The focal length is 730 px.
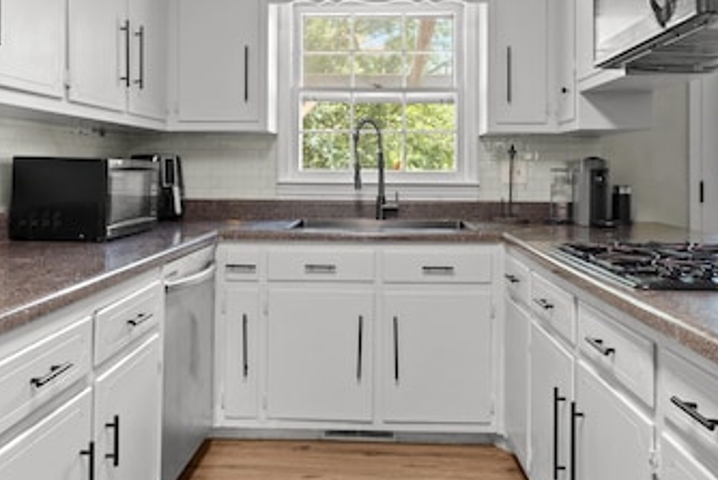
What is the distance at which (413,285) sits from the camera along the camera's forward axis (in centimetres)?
312

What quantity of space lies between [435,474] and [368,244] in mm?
945

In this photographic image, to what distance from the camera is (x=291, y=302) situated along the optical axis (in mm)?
3134

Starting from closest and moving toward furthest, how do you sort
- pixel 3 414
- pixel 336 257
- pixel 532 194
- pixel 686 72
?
pixel 3 414
pixel 686 72
pixel 336 257
pixel 532 194

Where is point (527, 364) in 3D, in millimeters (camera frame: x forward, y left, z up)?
(2682, -610, -447)

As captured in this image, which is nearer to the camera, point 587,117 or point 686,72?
point 686,72

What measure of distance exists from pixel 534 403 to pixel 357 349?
2.74 feet

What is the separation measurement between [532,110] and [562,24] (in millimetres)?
423

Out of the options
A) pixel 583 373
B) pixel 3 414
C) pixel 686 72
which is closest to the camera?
pixel 3 414

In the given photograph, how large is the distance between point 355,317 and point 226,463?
0.78 m

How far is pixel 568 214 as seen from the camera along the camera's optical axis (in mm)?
3524

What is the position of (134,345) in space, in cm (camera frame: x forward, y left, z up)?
(211, 64, -30)

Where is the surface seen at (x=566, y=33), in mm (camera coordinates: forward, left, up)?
(3365, -966, 962)

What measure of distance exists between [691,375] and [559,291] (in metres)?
0.90

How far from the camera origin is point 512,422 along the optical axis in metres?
2.97

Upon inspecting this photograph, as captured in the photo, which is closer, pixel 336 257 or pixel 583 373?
pixel 583 373

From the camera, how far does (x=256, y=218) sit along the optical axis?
12.3 feet

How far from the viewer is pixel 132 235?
2801 millimetres

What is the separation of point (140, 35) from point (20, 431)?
2130mm

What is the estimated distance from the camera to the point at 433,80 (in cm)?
376

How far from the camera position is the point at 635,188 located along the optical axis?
359 cm

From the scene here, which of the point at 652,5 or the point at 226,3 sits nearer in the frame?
the point at 652,5

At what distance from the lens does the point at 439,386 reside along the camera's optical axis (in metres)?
3.15
